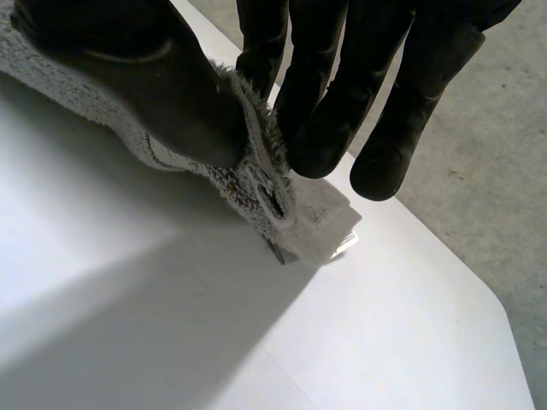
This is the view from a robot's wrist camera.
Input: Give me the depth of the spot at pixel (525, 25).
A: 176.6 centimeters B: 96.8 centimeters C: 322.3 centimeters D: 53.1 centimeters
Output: D
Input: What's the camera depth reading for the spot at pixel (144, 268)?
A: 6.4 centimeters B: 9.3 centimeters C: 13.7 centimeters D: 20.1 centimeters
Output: D
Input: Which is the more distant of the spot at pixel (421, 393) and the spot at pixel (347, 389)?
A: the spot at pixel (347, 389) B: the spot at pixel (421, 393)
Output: B
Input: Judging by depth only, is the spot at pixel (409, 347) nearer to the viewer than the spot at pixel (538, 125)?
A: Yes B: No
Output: A
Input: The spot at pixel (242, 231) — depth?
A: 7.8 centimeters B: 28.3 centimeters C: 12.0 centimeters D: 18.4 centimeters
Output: B
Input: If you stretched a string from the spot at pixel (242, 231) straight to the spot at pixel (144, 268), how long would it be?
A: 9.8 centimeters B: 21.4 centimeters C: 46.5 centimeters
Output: A
